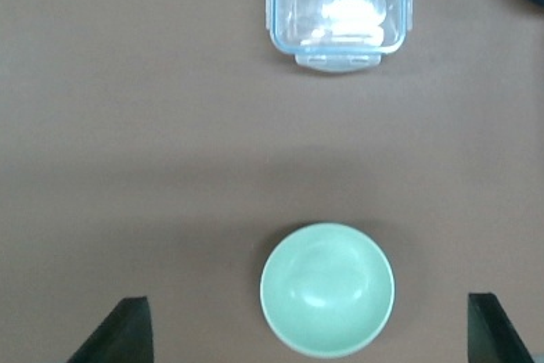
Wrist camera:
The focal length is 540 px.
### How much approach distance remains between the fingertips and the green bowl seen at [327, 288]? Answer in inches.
Looks like 15.9 inches.

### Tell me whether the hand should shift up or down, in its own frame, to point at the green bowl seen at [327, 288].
You'd move down.

